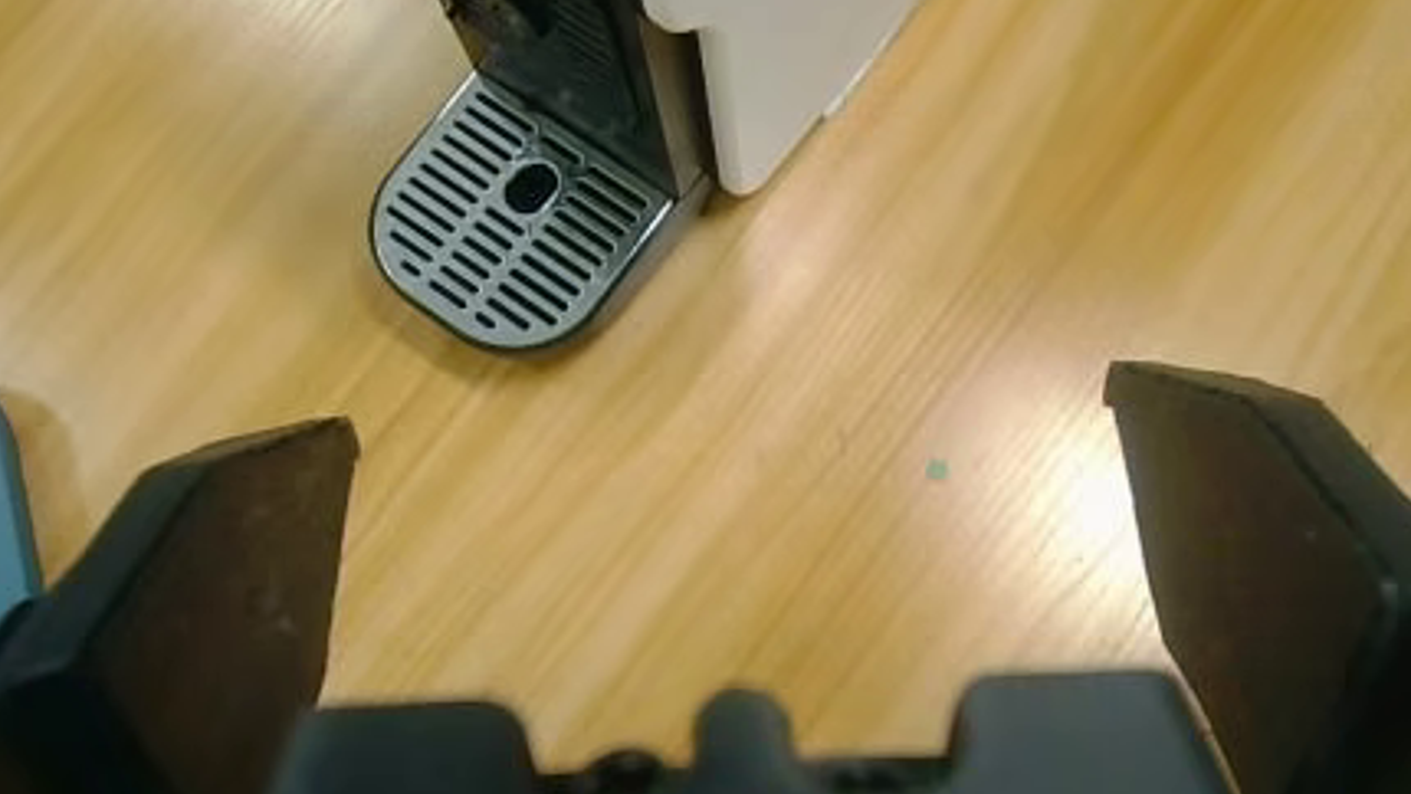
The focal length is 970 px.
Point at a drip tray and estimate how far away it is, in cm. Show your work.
Position in the image: (506, 228)
Endpoints: (404, 158), (612, 297)
Size in the image = √((612 - 404)² + (297 - 158)²) = 250 px
Physical size ≈ 8.3 cm
Depth = focal length · physical size / size in the image = 970 · 8.3 / 250 = 32.2 cm
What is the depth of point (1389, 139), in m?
0.33
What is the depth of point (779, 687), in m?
0.30
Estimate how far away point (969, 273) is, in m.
0.33
